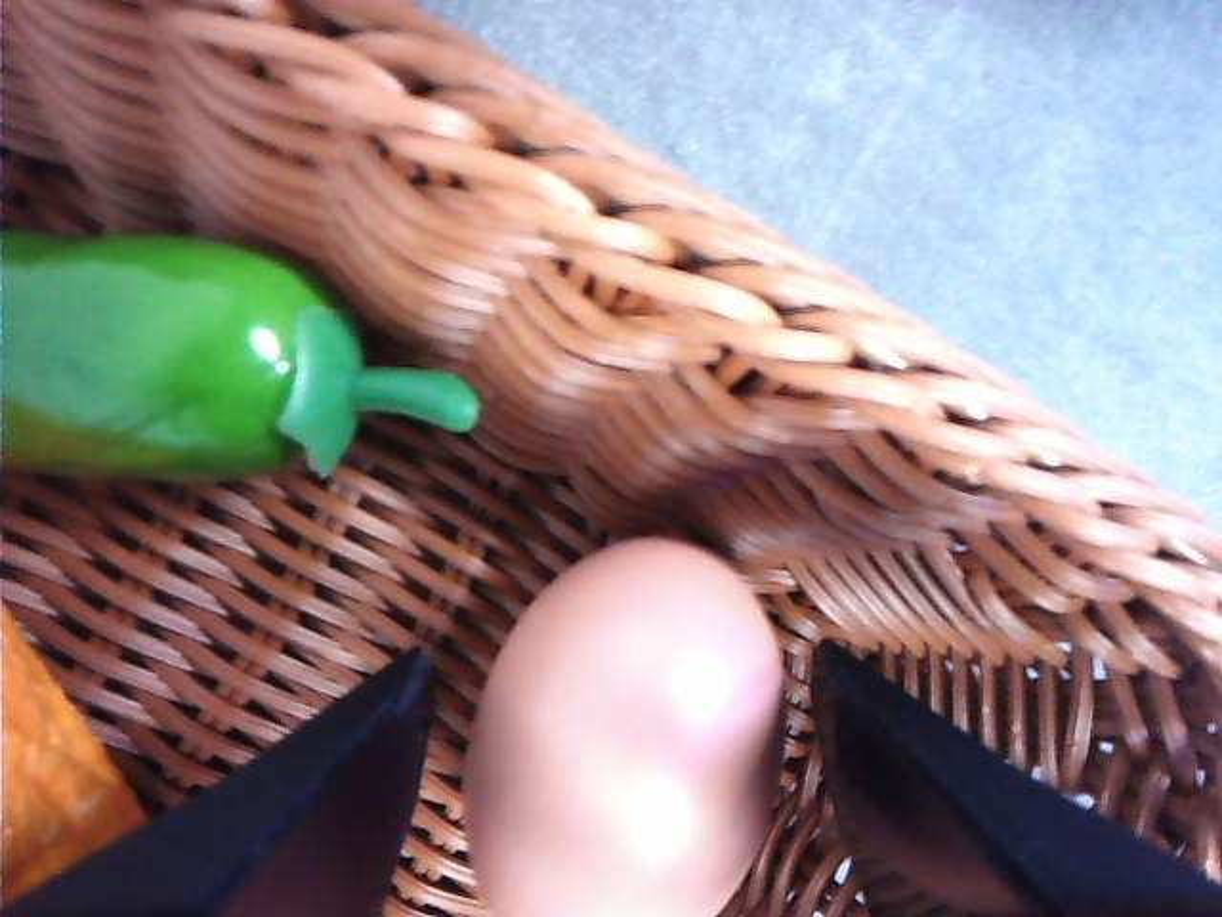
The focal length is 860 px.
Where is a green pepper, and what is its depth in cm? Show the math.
Location: (174, 365)
Endpoints: (234, 475), (242, 248)
Size in pixels = √((242 − 234)² + (475 − 248)²) = 227 px
Real size ≈ 2.8 cm
Depth = focal length × real size / size in pixels = 860 × 2.8 / 227 = 10.6 cm
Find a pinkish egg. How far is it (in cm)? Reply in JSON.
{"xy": [629, 755], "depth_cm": 11.1}
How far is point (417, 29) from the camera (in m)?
0.089
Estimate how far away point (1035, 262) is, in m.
0.162
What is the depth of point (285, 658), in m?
0.141
